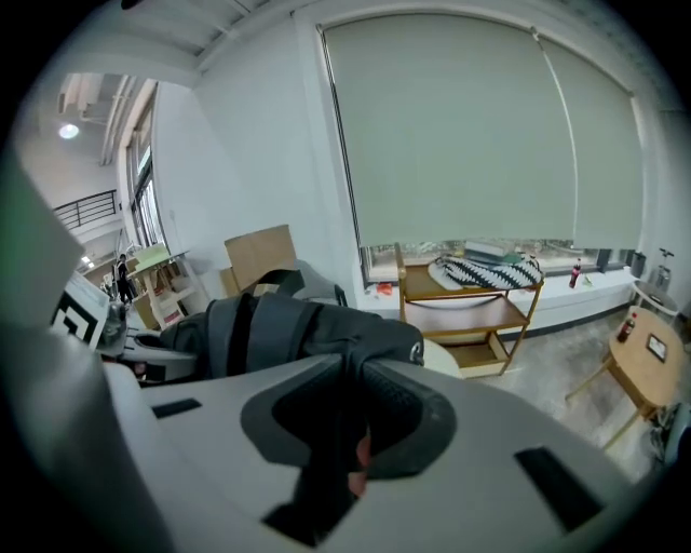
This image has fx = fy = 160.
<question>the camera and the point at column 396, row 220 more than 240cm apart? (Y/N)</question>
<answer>N</answer>
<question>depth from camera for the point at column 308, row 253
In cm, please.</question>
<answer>103.3cm</answer>
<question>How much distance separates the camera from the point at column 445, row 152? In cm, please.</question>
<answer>75.8cm</answer>
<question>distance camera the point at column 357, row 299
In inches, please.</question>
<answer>42.7in</answer>
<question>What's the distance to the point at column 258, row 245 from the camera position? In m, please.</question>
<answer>1.068m</answer>
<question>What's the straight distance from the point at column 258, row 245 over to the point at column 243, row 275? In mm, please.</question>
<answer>334mm</answer>
